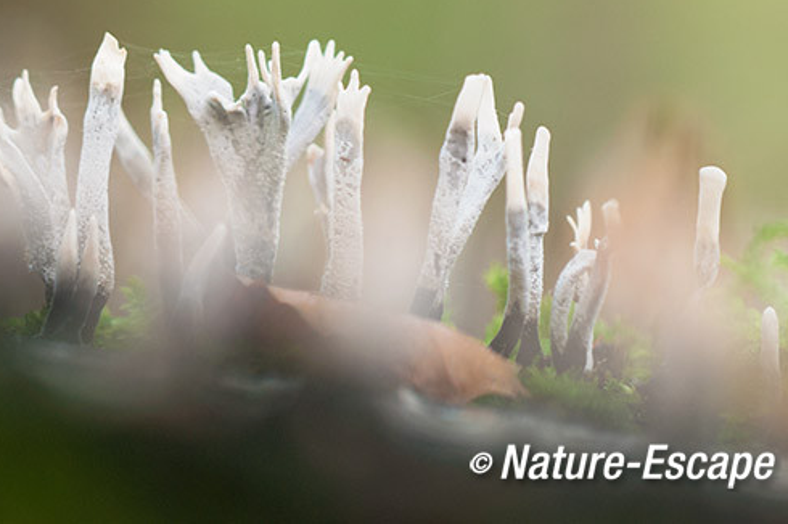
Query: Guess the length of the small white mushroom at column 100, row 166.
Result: 4.3 centimetres
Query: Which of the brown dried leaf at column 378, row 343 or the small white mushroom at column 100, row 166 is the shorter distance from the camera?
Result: the brown dried leaf
